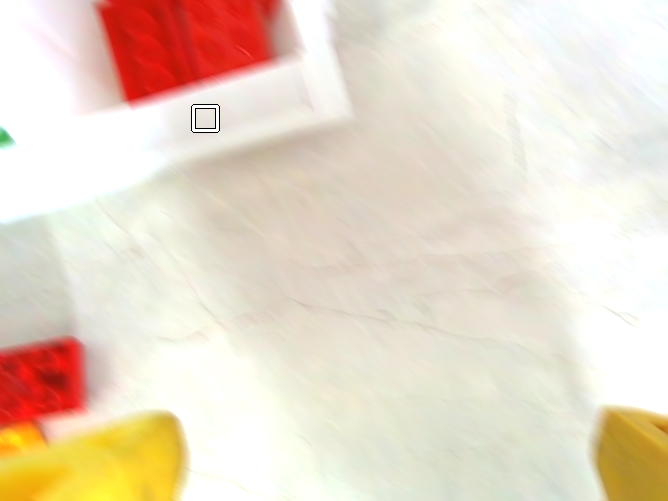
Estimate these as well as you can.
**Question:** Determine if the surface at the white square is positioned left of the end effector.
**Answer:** Yes

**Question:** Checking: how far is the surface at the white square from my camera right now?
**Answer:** About 19.0 cm

